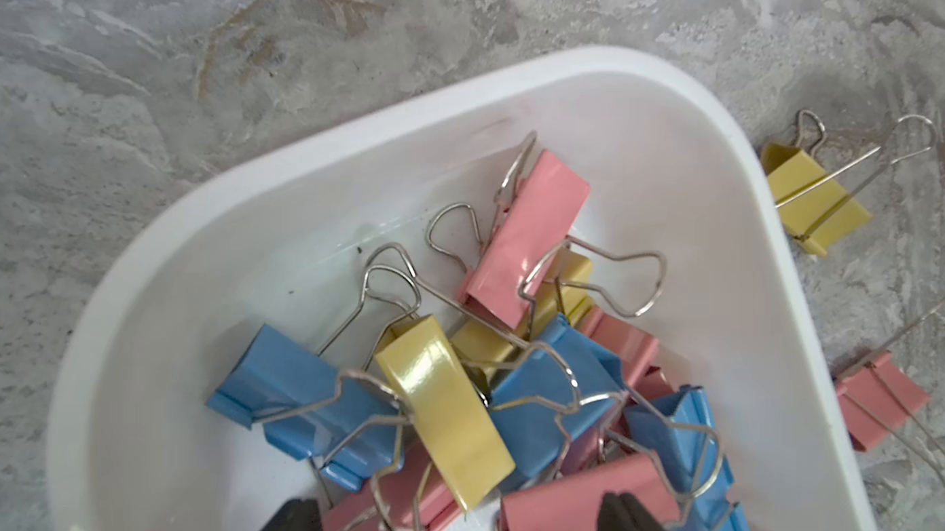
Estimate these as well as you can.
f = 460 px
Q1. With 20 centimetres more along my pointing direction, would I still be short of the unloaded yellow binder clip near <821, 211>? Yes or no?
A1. no

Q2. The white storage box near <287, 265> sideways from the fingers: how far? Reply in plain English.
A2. The TCP must translate sideways to align with the white storage box near <287, 265>, by 0.051 metres left.

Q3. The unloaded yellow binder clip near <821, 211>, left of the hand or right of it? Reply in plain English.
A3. Relative to my fingers, the unloaded yellow binder clip near <821, 211> is on my right.

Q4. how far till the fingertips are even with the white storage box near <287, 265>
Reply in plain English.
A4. Looking down the gripper's axis, the fingertips are behind the white storage box near <287, 265> by 0.058 metres.

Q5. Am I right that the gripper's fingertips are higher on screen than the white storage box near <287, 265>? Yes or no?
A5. No.

